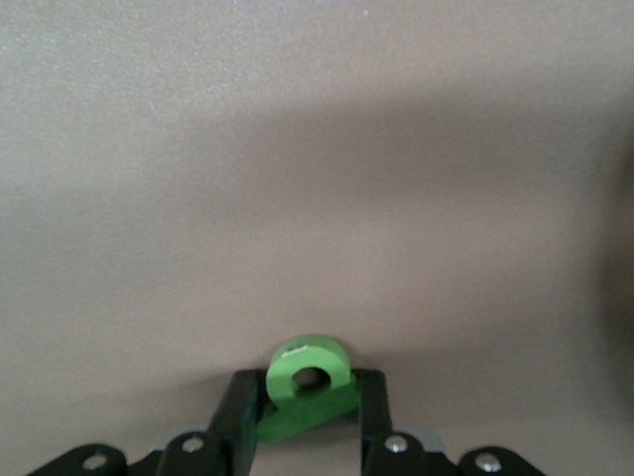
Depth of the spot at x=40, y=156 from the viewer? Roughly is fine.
About 15 cm.

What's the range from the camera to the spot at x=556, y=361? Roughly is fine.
About 15 cm.

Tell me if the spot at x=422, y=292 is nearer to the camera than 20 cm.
Yes.

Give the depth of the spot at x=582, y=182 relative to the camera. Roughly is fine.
About 14 cm.

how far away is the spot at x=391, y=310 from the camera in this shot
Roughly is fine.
About 15 cm.

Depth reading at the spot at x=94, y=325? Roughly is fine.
About 16 cm.

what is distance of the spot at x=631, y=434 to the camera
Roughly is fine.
About 16 cm.

